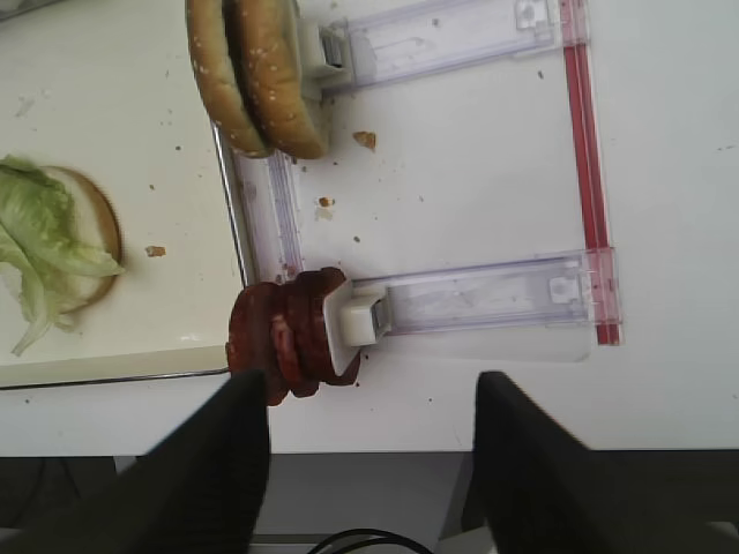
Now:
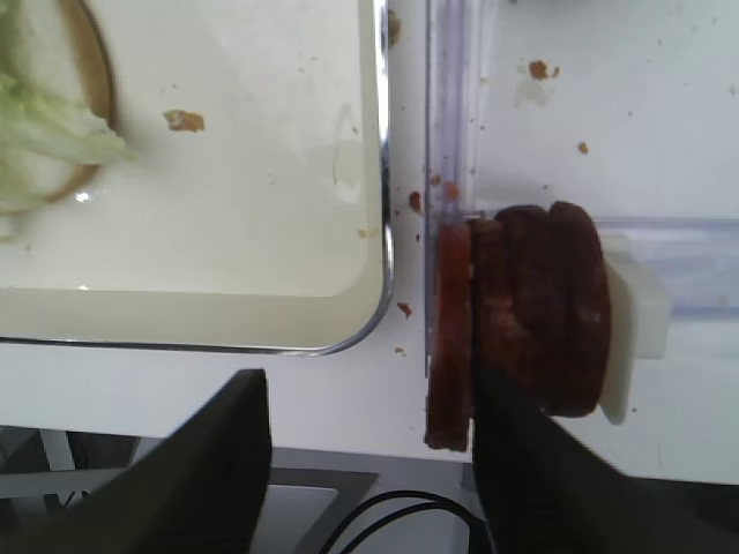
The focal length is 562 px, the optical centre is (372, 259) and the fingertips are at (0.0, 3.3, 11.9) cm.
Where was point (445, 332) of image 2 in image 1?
[249, 336]
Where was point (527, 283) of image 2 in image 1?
[291, 306]
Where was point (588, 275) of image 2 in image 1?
[318, 298]
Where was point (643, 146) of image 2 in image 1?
[386, 234]
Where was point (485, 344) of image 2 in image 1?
[274, 340]
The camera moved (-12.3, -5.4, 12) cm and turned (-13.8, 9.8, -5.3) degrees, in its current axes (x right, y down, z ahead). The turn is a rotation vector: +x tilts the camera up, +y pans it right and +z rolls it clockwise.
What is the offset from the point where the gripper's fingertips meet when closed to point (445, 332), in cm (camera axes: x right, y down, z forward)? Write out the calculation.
Same point in image 1: (249, 336)
Lens distortion: small
Corrected for the turn = (249, 336) rotated by (13.8, -9.8, 5.3) degrees = (143, 183)
Parallax in x = 143 - 445 = -302 px
Pixels from centre = 143 - 372 = -229 px
Depth = (focal length · move right - pixels from centre · move ahead) / parallax = (562 · (-12.3) - (-229) · 12) / (-302) = (-6912.6 - (-2748)) / (-302) = -4164.6 / (-302) = 13.8 cm
Right of the camera = (x - centre x) · depth / focal length = (445 - 372) · 13.8 / 562 = 1.8 cm
Down from the camera = (y - centre y) · depth / focal length = (332 - 259) · 13.8 / 562 = 1.8 cm
Offset = (right, down, depth) - fingertips = (1.8, 1.8, 13.8) - (0.0, 3.3, 11.9) = (1.8, -1.5, 1.9) cm
Between the fingers? no
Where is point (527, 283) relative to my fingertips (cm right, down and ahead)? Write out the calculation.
Same point in image 1: (291, 306)
Lens distortion: small
Corrected for the turn = (291, 306) rotated by (13.8, -9.8, 5.3) degrees = (190, 156)
Parallax in x = 190 - 527 = -337 px
Pixels from centre = 190 - 372 = -182 px
Depth = (focal length · move right - pixels from centre · move ahead) / parallax = (562 · (-12.3) - (-182) · 12) / (-337) = (-6912.6 - (-2184)) / (-337) = -4728.6 / (-337) = 14.0 cm
Right of the camera = (x - centre x) · depth / focal length = (527 - 372) · 14.0 / 562 = 3.9 cm
Down from the camera = (y - centre y) · depth / focal length = (283 - 259) · 14.0 / 562 = 0.6 cm
Offset = (right, down, depth) - fingertips = (3.9, 0.6, 14.0) - (0.0, 3.3, 11.9) = (3.9, -2.7, 2.1) cm
Between the fingers? no
